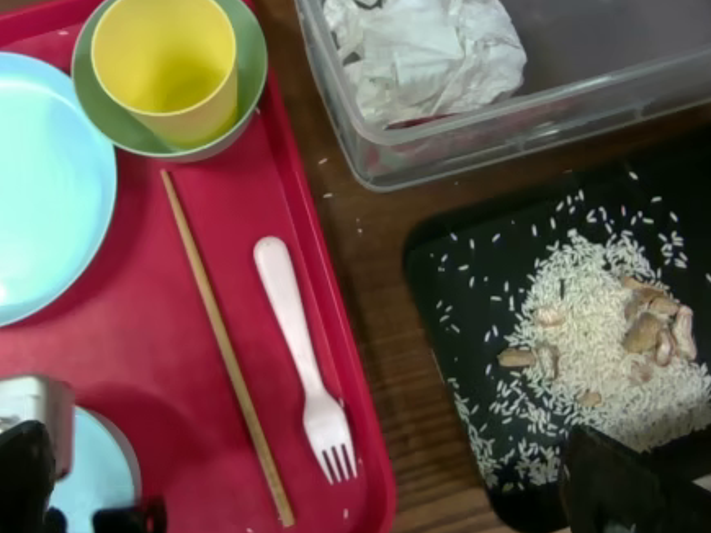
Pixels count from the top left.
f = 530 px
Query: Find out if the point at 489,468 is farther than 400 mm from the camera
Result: nope
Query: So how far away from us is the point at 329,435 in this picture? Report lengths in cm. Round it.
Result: It's about 32 cm away.
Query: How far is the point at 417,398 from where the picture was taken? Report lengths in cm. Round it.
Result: Estimated at 34 cm.
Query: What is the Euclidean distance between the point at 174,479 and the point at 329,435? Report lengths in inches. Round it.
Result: About 4 in.
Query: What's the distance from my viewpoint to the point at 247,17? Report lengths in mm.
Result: The point at 247,17 sits about 295 mm away.
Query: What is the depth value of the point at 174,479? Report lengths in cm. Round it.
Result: That's 32 cm.
